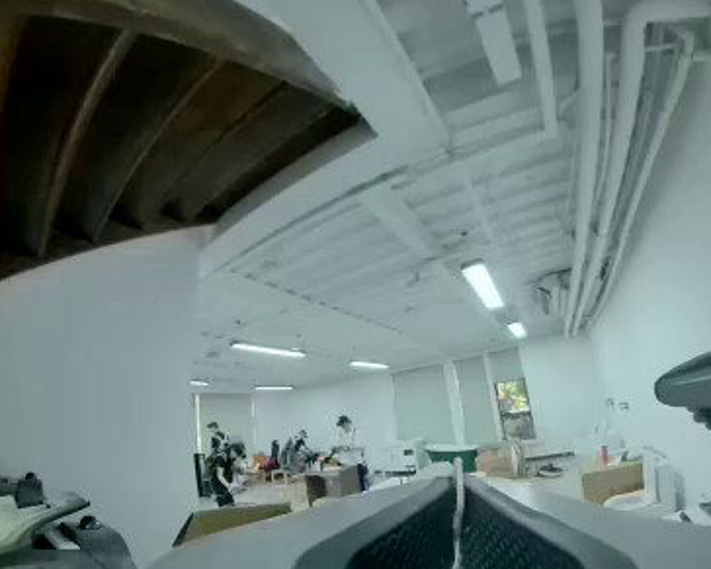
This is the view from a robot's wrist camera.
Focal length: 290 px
Which is closer to the camera if you compare pixel 346,235 and pixel 456,92? pixel 456,92
Which is closer to the camera if you compare pixel 647,364 and pixel 467,298? pixel 647,364
Which is closer to the camera if you compare pixel 293,268 and pixel 473,264? pixel 473,264
Depth of pixel 536,194 from the viewer? 1.85 metres
distance pixel 473,264 and pixel 346,235 1.02 metres
